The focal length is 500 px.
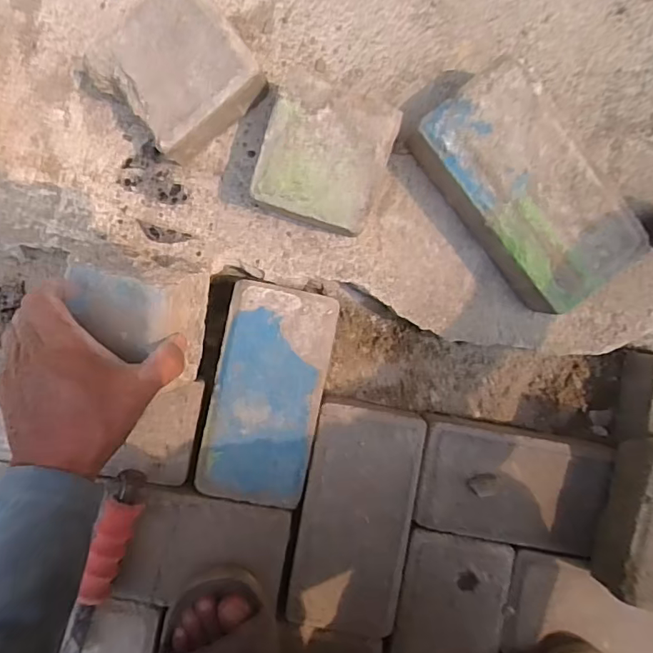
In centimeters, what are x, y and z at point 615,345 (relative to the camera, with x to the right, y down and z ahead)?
(29.6, 1.9, 50.7)

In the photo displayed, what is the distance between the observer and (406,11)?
0.456m

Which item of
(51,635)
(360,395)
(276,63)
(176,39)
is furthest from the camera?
(360,395)

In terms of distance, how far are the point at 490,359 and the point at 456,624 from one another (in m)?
0.261

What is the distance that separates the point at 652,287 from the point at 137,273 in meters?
0.483

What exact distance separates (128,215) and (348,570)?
401 millimetres

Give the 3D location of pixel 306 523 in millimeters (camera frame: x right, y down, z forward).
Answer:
(-19, 189, 488)

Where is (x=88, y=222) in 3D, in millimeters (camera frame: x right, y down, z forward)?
(-232, -102, 489)

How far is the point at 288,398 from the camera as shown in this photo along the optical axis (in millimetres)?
486

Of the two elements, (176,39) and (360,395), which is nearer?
(176,39)

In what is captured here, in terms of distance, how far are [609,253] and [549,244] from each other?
5.3 cm

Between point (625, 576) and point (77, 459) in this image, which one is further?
point (625, 576)

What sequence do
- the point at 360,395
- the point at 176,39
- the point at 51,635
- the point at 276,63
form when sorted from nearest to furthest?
the point at 51,635 < the point at 176,39 < the point at 276,63 < the point at 360,395

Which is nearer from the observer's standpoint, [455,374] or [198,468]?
[198,468]

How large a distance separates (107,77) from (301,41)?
6.92 inches

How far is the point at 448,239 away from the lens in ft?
1.572

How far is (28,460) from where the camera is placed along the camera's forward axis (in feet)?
1.102

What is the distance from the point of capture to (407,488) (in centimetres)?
48.5

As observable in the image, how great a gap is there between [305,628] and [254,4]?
589mm

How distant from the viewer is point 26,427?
0.345m

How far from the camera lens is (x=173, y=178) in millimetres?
471

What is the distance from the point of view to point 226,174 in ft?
1.558

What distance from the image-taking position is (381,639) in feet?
1.619
